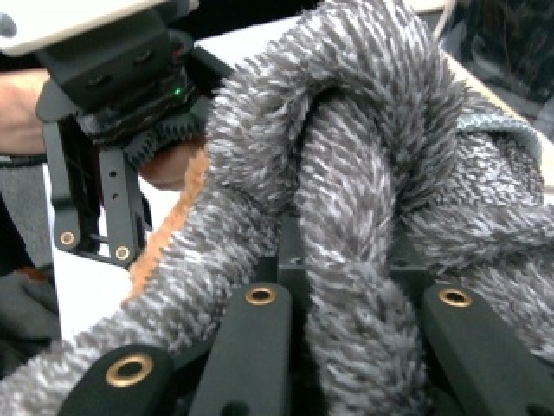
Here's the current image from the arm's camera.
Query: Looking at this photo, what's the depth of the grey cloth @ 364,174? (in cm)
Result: 7.8 cm
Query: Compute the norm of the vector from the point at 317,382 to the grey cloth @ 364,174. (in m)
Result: 0.042 m
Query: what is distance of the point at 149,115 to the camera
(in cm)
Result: 16.8 cm
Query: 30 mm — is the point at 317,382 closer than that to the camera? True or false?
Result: false
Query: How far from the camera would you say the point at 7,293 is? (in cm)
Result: 43.2 cm
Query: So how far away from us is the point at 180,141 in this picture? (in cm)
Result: 19.1 cm
